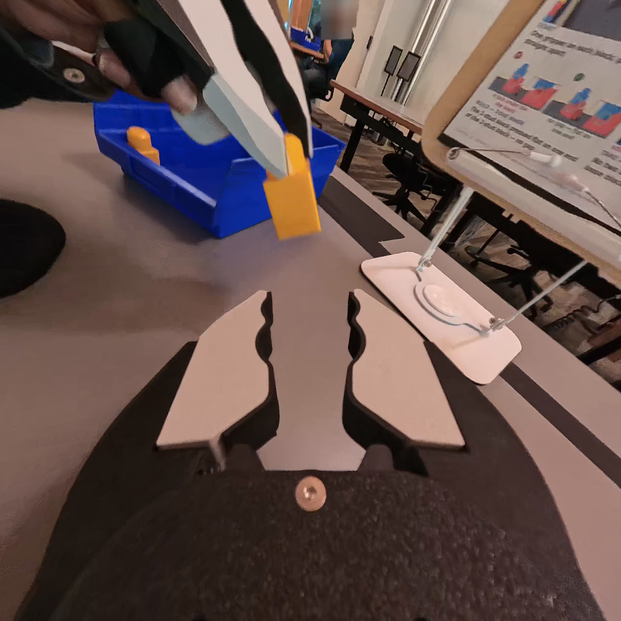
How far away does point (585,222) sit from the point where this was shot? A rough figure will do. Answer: 23 cm.
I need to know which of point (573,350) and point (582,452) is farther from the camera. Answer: Point (573,350).
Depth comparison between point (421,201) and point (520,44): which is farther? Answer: Point (421,201).
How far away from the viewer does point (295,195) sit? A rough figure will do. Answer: 17 cm.
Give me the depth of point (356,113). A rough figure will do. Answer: 190 cm.
